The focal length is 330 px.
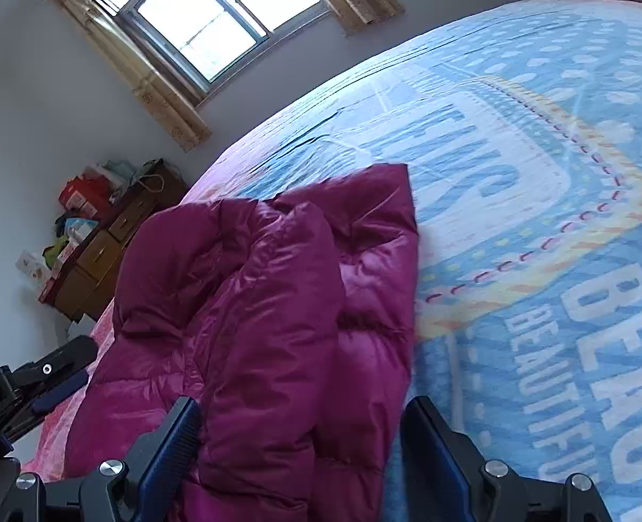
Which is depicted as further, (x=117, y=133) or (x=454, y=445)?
(x=117, y=133)

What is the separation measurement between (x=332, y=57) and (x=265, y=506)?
1910mm

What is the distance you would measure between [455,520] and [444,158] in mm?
175

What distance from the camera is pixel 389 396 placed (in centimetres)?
8.7

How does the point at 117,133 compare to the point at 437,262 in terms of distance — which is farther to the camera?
the point at 117,133

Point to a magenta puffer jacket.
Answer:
[277,331]

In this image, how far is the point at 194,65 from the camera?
1.715 m

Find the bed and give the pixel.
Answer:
[564,161]

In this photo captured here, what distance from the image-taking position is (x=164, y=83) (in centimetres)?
159.9

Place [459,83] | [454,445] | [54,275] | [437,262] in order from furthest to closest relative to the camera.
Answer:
[54,275] > [459,83] > [437,262] > [454,445]

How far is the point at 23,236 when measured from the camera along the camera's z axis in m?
1.398

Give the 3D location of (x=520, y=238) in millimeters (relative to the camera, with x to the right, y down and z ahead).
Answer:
(76, -11, 108)

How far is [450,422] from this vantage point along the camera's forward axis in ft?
0.265

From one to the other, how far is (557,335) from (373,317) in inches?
2.36

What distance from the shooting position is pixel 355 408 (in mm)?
85

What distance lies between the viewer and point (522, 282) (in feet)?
0.314

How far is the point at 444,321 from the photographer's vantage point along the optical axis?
106mm

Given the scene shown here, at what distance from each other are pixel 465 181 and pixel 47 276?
6.511 feet

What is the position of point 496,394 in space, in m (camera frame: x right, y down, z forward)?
(0.050, 0.035, 0.077)
